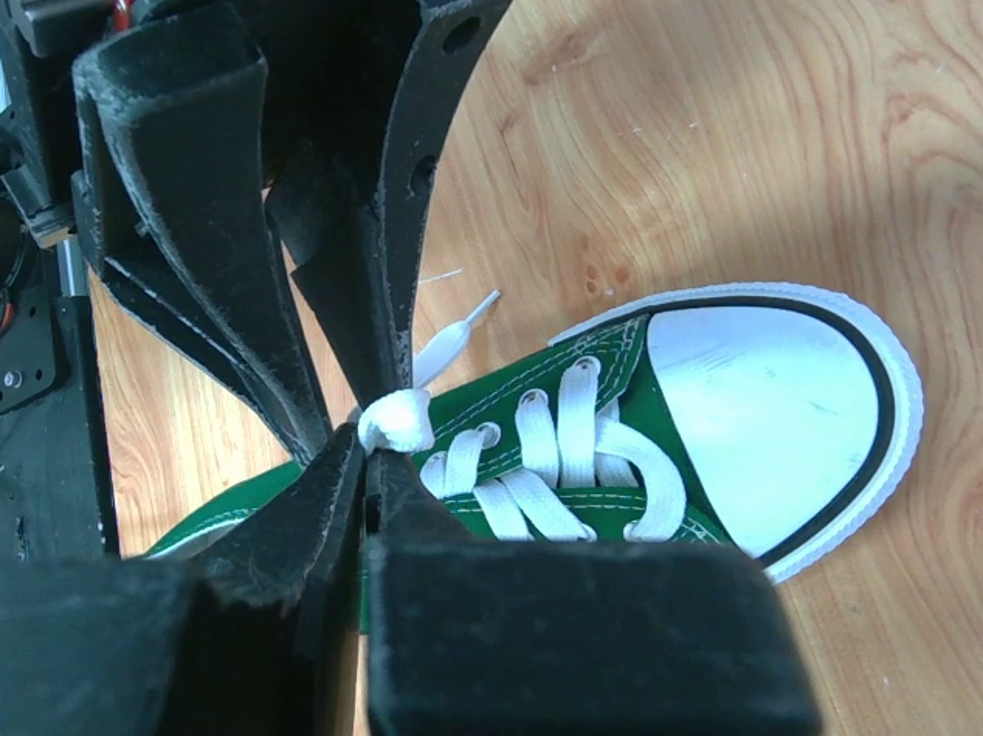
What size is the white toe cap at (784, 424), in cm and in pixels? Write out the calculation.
Real span ≈ 5.6 cm
Endpoints: (733, 306), (821, 508)
Span in the image = √((821 − 733)² + (508 − 306)²) = 220 px
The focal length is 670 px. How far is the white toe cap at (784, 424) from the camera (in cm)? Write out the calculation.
Distance from the camera = focal length × real span ÷ span in the image = 670 × 5.6 ÷ 220 = 17.1 cm
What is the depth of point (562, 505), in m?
0.184
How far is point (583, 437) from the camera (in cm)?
18.5
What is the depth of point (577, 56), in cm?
25.2
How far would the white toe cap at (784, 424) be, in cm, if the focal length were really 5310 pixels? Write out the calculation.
Distance from the camera = focal length × real span ÷ span in the image = 5310 × 5.6 ÷ 220 = 135.2 cm
